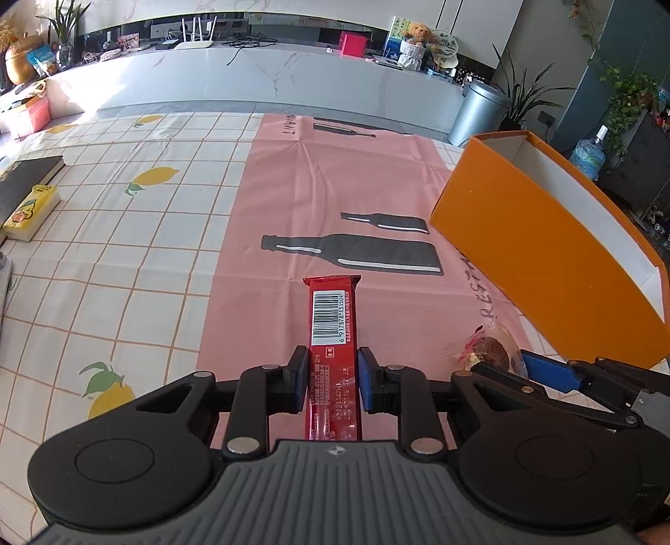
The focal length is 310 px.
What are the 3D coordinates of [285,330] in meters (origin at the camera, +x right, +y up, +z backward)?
(-0.037, -0.037, -0.225)

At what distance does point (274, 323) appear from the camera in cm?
22.7

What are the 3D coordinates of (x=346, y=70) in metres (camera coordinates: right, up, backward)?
(0.057, 1.078, -1.332)

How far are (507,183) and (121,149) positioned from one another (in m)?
0.473

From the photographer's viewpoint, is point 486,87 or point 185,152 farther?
point 486,87

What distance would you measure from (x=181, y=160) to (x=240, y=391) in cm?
34.8

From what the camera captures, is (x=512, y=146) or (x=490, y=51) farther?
(x=490, y=51)

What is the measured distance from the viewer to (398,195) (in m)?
0.362

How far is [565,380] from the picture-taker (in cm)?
15.2

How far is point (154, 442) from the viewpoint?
0.055 m

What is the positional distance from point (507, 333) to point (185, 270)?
25.3 cm

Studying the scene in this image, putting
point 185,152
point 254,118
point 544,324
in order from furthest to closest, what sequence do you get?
1. point 254,118
2. point 185,152
3. point 544,324

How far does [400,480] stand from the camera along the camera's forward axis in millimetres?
51

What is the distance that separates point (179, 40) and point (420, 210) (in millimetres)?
1786

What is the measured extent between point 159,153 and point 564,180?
22.30 inches

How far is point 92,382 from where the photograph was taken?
16.4 centimetres

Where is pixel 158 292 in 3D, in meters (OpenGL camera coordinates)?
(-0.142, -0.009, -0.221)

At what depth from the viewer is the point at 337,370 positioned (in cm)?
13.9

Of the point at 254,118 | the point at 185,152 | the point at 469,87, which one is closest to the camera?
the point at 185,152

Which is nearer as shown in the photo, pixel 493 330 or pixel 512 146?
pixel 493 330

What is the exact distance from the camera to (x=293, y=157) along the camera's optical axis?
1.214 feet

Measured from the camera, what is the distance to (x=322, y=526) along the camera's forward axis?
0.041 metres

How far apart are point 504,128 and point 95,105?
255.5 cm
